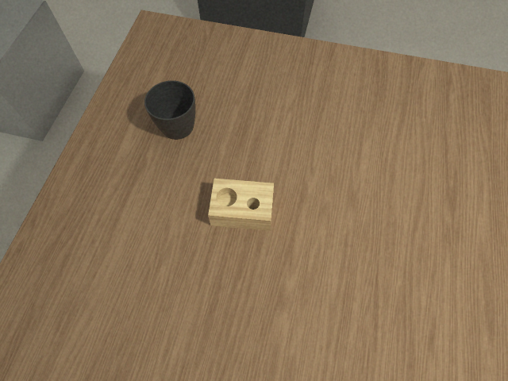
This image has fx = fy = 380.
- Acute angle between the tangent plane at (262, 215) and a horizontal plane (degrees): 1°
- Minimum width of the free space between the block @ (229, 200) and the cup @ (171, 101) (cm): 11.7cm
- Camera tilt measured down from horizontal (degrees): 63°
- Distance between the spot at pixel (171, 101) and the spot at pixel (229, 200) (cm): 23.2cm
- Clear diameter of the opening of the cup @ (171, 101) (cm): 8.2cm
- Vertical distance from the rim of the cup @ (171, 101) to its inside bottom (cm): 7.3cm
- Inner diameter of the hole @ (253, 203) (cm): 2.1cm
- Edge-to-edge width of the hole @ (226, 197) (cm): 3.3cm
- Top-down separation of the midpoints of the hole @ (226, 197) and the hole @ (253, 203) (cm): 4.4cm
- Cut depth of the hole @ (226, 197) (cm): 2.0cm
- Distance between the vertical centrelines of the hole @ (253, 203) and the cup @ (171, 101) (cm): 23.2cm
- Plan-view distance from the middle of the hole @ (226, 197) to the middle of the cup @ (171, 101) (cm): 19.9cm
